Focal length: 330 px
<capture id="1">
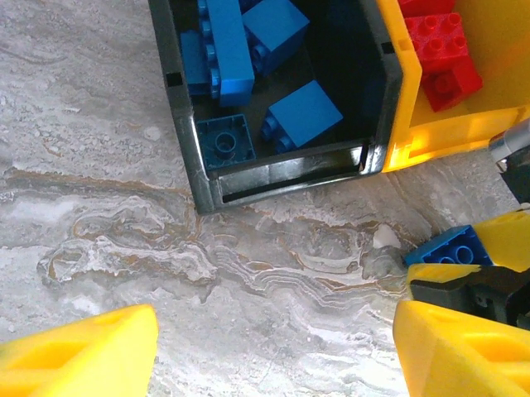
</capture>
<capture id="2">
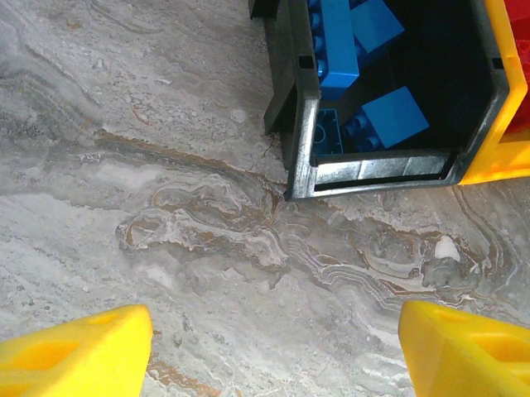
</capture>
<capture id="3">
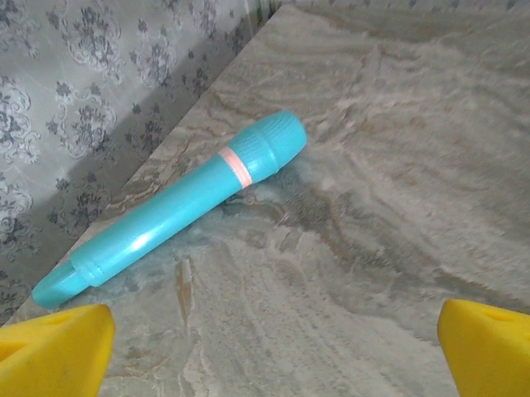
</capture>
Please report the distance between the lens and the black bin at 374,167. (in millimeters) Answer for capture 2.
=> 193mm
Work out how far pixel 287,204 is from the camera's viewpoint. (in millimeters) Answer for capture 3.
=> 267mm
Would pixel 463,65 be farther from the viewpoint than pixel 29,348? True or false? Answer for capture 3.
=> True
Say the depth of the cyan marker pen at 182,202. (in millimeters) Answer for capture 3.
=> 250mm
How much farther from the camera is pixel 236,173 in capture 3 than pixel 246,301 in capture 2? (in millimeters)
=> 55mm
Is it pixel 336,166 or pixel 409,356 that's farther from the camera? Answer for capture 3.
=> Pixel 336,166
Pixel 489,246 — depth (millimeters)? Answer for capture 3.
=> 218mm
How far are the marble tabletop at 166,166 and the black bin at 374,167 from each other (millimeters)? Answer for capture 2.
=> 129mm
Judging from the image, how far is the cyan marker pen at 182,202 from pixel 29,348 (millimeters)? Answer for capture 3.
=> 186mm
